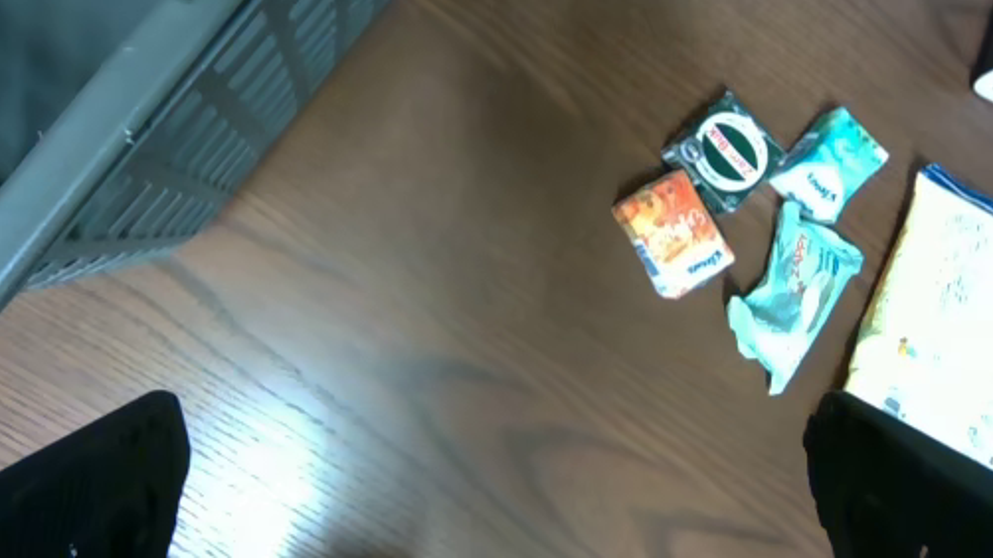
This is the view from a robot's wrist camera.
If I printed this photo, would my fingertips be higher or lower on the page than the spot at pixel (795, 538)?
higher
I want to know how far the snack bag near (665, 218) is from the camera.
about 43.0 centimeters
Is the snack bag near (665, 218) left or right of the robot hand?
right
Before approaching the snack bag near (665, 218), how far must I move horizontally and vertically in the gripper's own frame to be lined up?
11.7 centimeters to the right and 12.7 centimeters down
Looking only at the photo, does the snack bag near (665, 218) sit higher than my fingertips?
yes
